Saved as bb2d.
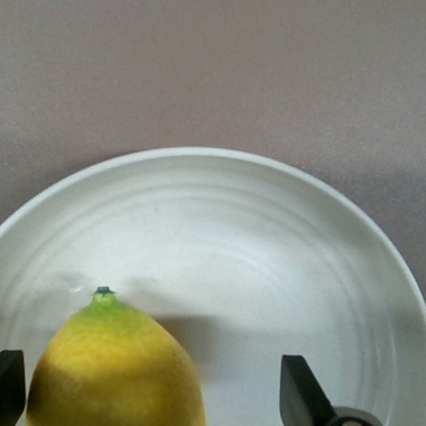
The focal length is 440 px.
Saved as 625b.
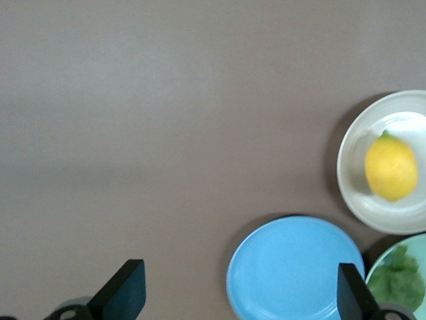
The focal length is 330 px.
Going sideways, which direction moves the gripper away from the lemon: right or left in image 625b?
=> Left
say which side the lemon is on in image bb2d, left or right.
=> Left
